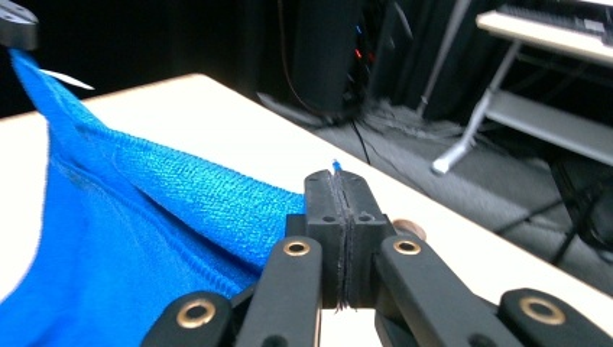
- Point (x=529, y=78): more than 400 cm from the lens or not? Answer yes or no.
- No
- Which of the two, point (x=35, y=162) or point (x=275, y=81), is further from the camera?
- My answer is point (x=275, y=81).
- Could you estimate how far point (x=33, y=39) is from the camera, in cm? A rough figure will do.
- It's 22 cm away.
- Please report the distance between the lens and point (x=299, y=77). Report lengths in cm. A rough figure will do.
- Looks like 168 cm.
- I want to know how far point (x=145, y=19) is from the camera. Report lengths in cm. A rough figure will do.
- It's roughly 115 cm from the lens.
- Tell me the distance between point (x=266, y=31) and point (x=145, y=19). Report lengths in cm. A rough figure will do.
- They're about 60 cm apart.
- What is the distance between point (x=299, y=77) and point (x=33, y=39), measured point to point, in cm? A rough figure will do.
- It comes to 153 cm.
